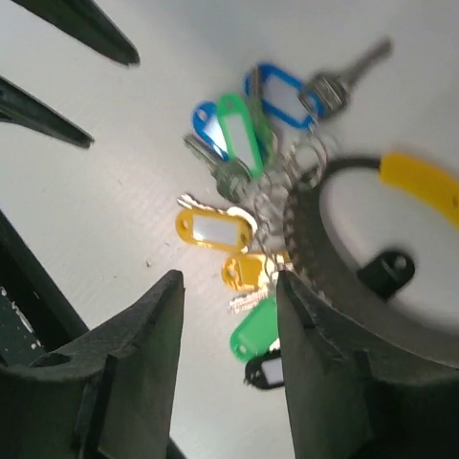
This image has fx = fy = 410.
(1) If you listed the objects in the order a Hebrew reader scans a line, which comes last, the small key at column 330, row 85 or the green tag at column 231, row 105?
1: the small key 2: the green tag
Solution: 2
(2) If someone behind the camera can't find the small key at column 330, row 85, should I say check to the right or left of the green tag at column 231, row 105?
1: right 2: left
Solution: 1
